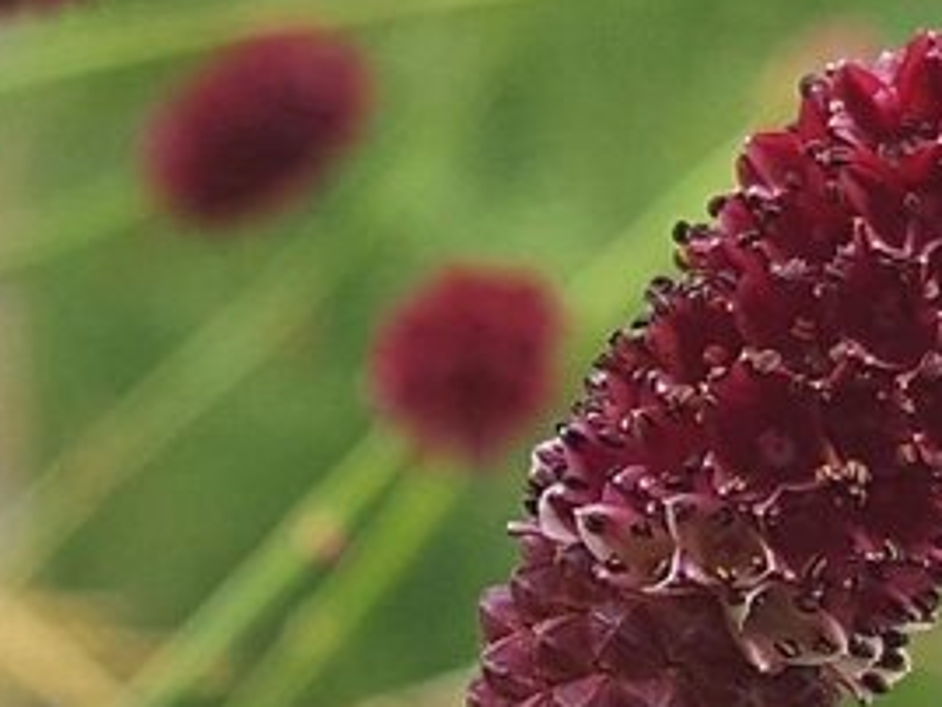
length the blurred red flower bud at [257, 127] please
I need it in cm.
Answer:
1.6 centimetres.
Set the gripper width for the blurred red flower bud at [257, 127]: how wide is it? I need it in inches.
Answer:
0.4 inches.
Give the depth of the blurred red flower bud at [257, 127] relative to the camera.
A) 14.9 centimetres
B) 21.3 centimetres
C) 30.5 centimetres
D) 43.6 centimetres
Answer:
C
